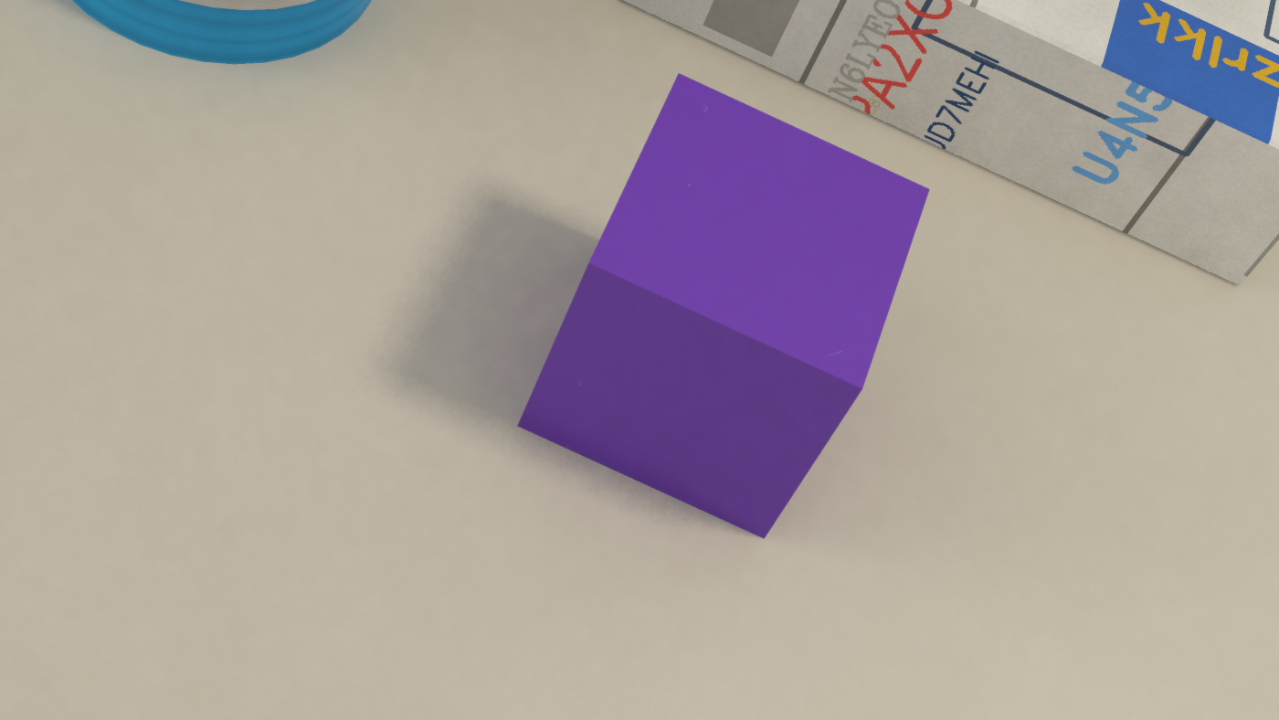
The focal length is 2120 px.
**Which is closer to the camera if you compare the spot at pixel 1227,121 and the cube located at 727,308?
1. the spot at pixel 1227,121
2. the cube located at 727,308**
2. the cube located at 727,308

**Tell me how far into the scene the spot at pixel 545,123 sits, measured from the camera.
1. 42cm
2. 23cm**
1. 42cm

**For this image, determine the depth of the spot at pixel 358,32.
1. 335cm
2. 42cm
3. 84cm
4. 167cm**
2. 42cm

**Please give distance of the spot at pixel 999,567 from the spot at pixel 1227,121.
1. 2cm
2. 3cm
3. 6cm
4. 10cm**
4. 10cm

